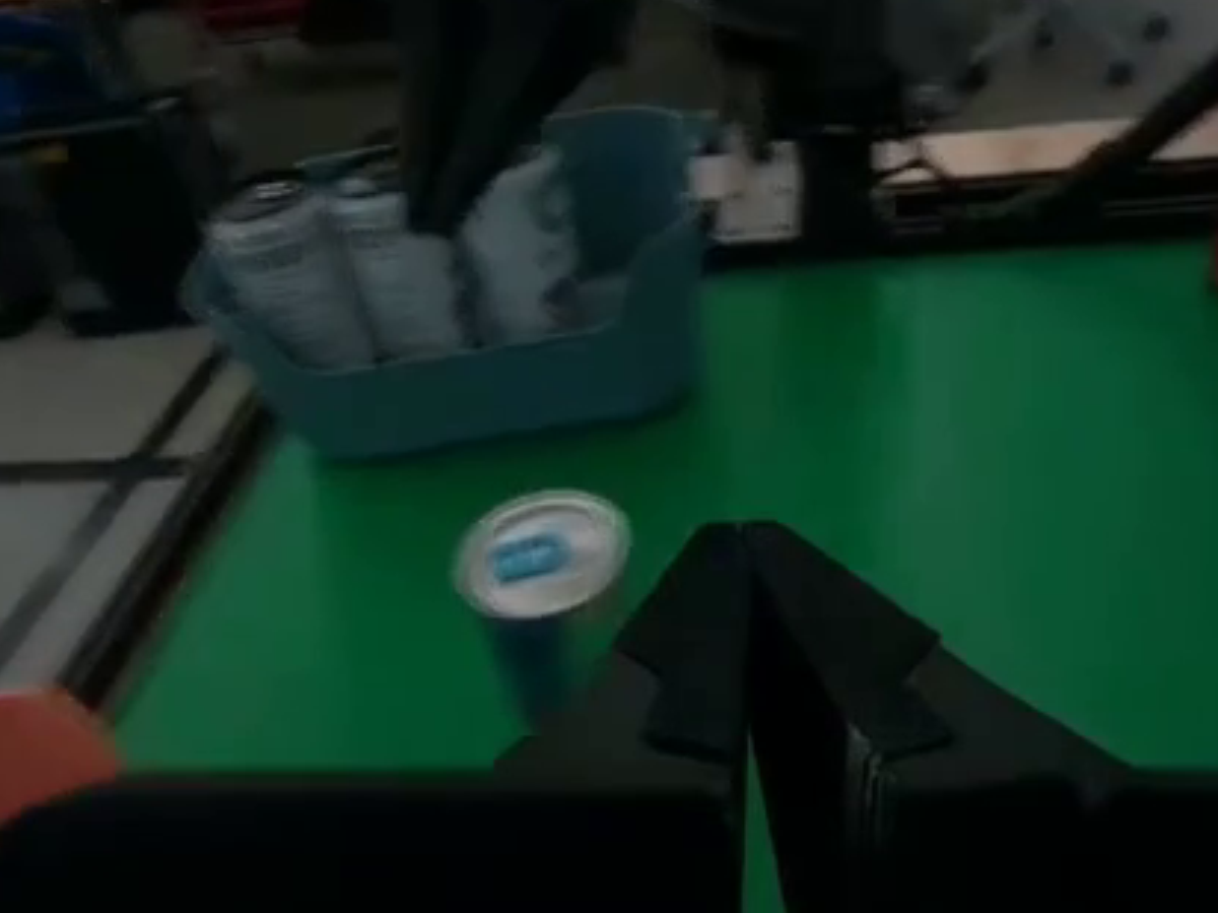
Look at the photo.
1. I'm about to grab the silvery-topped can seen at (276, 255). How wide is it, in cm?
5.7
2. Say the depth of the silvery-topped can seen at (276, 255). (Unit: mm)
473
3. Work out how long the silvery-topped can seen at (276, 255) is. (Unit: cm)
10.1
